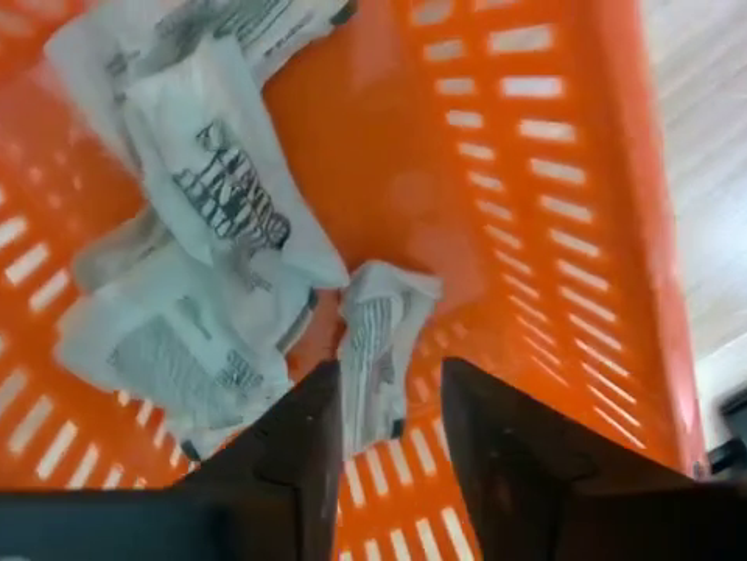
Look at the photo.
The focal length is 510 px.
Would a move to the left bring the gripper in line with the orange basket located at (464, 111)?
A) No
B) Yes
A
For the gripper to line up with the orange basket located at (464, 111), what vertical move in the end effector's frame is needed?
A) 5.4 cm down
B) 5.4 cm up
B
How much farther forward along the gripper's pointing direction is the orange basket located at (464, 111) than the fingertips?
0.7 cm
